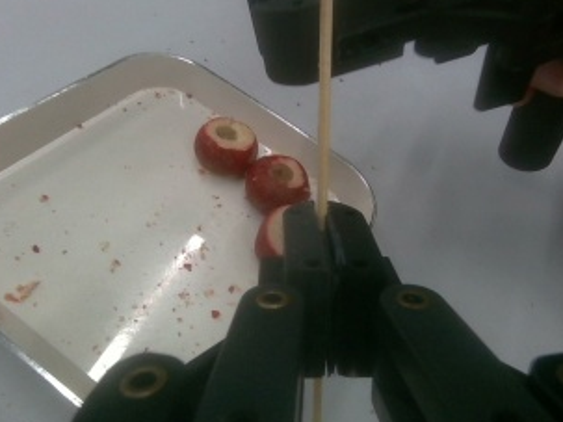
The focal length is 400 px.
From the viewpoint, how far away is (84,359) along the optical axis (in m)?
0.138

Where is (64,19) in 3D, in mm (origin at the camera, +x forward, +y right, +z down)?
(237, -129, -114)

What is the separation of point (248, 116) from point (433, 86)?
0.541 ft

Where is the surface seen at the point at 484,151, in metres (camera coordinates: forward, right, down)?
(0.273, 0.137, -0.040)

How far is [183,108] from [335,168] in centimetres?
8.8

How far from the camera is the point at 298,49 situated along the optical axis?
111 mm

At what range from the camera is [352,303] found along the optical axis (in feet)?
0.252

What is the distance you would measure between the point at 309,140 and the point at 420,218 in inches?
3.00

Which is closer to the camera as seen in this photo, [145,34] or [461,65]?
[145,34]

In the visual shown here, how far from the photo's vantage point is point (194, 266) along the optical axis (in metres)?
0.167

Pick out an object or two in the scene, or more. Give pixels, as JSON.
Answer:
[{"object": "thin wooden skewer", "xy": [326, 127]}]

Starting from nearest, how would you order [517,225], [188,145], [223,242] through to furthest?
[223,242] → [188,145] → [517,225]

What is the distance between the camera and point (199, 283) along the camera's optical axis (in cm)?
16.4

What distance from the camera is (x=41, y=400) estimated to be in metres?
0.131

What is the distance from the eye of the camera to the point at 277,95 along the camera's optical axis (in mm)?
250

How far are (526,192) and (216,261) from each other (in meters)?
0.209

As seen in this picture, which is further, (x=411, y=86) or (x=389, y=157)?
(x=411, y=86)

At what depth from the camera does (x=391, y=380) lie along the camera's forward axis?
2.54 inches
